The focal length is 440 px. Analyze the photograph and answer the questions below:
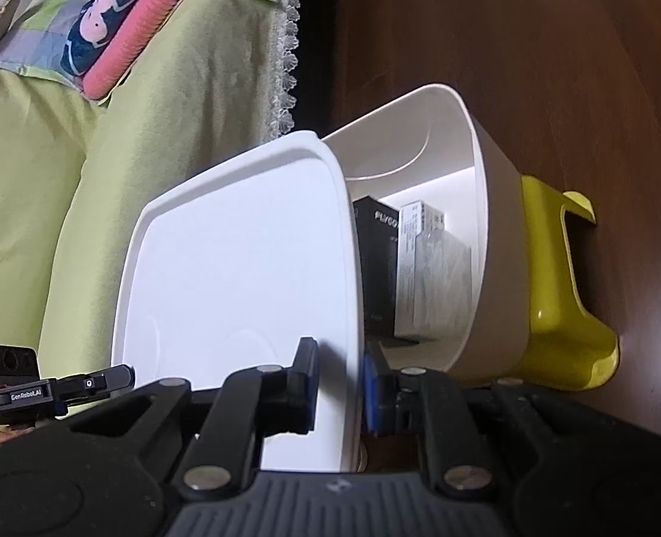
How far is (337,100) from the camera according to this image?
97.8 centimetres

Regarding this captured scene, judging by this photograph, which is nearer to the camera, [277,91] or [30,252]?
[277,91]

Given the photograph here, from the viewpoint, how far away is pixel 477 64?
0.672 m

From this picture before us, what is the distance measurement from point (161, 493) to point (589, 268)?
0.523 metres

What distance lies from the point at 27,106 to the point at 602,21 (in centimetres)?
138.0

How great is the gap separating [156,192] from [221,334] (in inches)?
18.69

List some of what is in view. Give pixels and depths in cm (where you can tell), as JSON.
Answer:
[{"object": "black box", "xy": [378, 267], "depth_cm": 39.5}, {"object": "green-covered sofa", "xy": [2, 195], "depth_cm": 92.4}, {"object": "lid", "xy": [241, 243]}, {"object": "yellow stool", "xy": [569, 315], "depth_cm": 34.5}, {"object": "bin", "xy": [468, 171]}]

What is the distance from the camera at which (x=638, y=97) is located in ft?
1.442

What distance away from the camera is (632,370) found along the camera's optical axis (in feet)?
1.282

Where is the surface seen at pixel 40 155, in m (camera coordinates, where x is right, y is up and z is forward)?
(-0.808, 0.303, 1.014)

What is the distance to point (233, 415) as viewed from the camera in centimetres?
7.9

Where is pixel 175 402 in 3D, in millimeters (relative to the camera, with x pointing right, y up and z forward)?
(-31, -27, 81)

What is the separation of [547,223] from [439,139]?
0.420ft

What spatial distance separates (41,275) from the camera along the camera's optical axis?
0.965 metres

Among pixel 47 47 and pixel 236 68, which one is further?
pixel 47 47

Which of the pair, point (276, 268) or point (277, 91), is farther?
point (277, 91)

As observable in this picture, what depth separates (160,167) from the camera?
2.058ft

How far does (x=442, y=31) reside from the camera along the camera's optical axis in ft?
2.497
